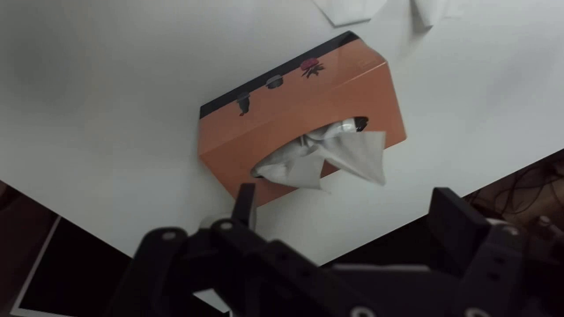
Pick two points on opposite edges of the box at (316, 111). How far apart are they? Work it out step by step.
Actual span ~ 23.5 cm
Opposite edges: (204, 163), (391, 78)
Span in pixels = sqrt((391 - 204)**2 + (163 - 78)**2) = 205 px
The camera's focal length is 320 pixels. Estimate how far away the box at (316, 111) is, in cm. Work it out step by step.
Distance from the camera = focal length * actual span / span in pixels = 320 * 23.5 / 205 = 36.7 cm
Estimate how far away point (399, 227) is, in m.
0.746
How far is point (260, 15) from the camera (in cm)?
41.4
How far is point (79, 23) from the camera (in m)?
0.383
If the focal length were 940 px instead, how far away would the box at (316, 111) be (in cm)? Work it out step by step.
Distance from the camera = focal length * actual span / span in pixels = 940 * 23.5 / 205 = 107.8 cm
